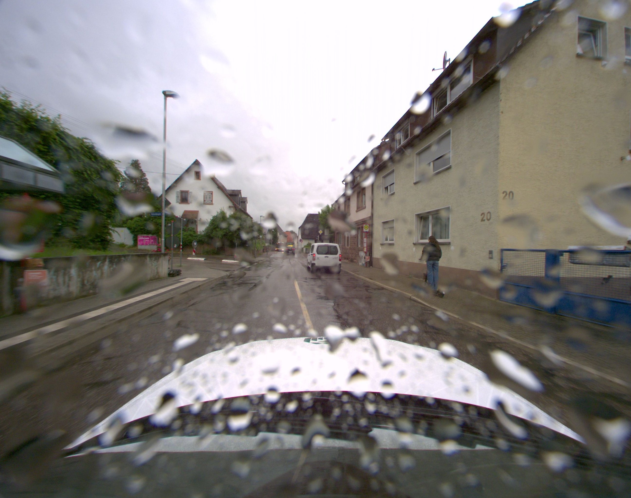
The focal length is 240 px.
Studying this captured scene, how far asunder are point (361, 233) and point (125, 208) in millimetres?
14920

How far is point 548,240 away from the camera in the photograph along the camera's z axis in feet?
23.6

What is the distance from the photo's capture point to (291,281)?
10276 mm

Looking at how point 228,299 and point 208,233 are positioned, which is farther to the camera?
point 208,233

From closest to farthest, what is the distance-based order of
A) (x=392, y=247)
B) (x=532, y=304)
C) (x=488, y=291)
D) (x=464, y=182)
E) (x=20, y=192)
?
(x=20, y=192), (x=532, y=304), (x=488, y=291), (x=464, y=182), (x=392, y=247)

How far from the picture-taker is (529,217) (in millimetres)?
7101

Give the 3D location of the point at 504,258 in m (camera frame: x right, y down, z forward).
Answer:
(5.46, 0.31, 6.97)

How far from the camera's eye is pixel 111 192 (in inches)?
368

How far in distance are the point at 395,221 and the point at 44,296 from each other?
13.3m

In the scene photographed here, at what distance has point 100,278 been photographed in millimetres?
6748

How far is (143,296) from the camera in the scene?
649 cm

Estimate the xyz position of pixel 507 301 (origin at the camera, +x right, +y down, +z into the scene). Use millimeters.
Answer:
(5344, 1521, 6739)

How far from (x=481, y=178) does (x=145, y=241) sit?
1223 inches

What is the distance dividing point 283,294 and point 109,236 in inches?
305

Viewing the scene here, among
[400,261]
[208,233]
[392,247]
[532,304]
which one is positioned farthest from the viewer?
[208,233]

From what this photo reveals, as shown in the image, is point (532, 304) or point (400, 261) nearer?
point (532, 304)

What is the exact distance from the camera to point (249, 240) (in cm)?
2740

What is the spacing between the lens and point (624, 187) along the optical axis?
25.0ft

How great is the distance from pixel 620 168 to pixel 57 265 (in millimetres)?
16163

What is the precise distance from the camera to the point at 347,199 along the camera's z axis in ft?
77.5

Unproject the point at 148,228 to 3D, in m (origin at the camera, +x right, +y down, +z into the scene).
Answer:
(-19.11, -2.11, 26.27)

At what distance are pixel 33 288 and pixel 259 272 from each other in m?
9.08

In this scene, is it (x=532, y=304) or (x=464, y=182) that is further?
(x=464, y=182)
